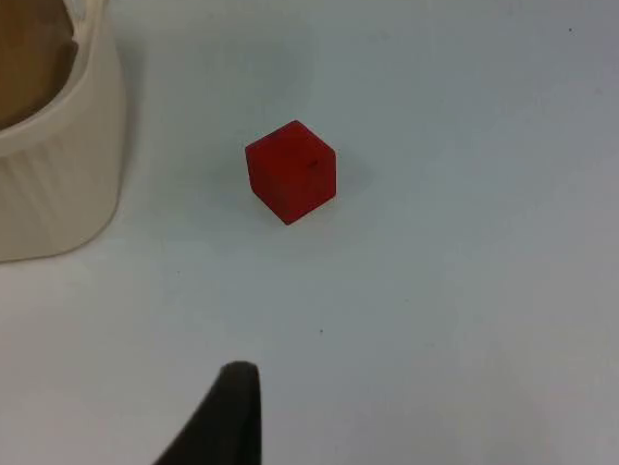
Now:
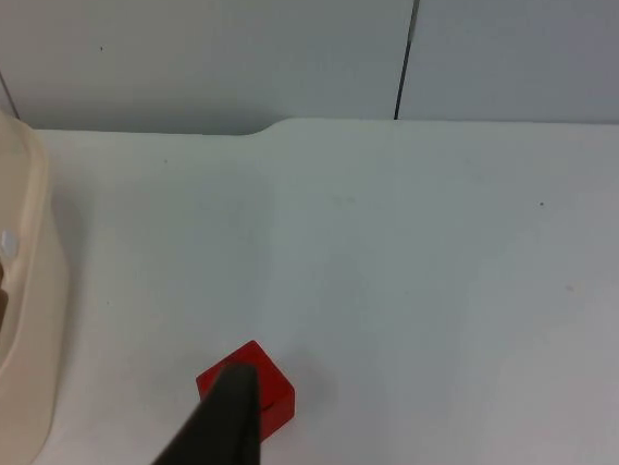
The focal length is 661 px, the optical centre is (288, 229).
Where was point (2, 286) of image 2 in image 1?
[73, 38]
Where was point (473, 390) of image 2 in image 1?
[505, 171]
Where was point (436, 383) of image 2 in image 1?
[470, 167]
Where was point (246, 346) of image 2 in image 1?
[289, 125]
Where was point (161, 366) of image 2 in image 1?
[212, 164]
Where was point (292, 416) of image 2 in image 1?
[333, 193]
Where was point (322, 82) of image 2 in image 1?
out of view
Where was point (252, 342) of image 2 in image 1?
[295, 121]
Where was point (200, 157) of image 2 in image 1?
[244, 12]
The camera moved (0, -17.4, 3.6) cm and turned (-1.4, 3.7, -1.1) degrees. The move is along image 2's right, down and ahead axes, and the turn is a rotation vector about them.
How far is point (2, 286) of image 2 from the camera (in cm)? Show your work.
Same point in image 1: (73, 38)
Lens distortion: small
With the camera's turn undone = (73, 38) rotated by (1.4, -3.7, 1.1) degrees = (27, 11)
Shift in y = 11 − 286 = -275 px
Pixels from centre = 11 − 229 = -218 px
Depth = (focal length × move down − pixels from centre × move ahead) ÷ shift = (661 × (-17.4) − (-218) × 3.6) ÷ (-275) = (-11501.4 − (-784.8)) ÷ (-275) = -10716.6 ÷ (-275) = 39.0 cm
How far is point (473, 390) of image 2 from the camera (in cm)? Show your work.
Same point in image 1: (505, 171)
Lens distortion: small
With the camera's turn undone = (505, 171) rotated by (1.4, -3.7, 1.1) degrees = (460, 160)
Shift in y = 160 − 390 = -230 px
Pixels from centre = 160 − 229 = -69 px
Depth = (focal length × move down − pixels from centre × move ahead) ÷ shift = (661 × (-17.4) − (-69) × 3.6) ÷ (-230) = (-11501.4 − (-248.4)) ÷ (-230) = -11253 ÷ (-230) = 48.9 cm
